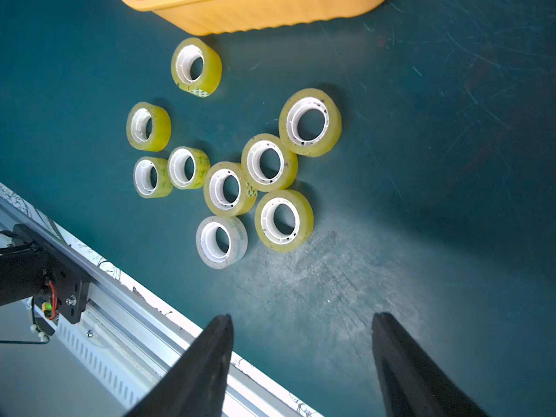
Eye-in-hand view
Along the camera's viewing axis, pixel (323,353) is 8.0 inches out.
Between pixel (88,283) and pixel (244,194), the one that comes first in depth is pixel (244,194).
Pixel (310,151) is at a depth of 7.3 inches.
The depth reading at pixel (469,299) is 6.1 inches.
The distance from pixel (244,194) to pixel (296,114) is 3.1 inches.
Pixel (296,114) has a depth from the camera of 7.6 inches.
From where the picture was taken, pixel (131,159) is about 11.8 inches away.
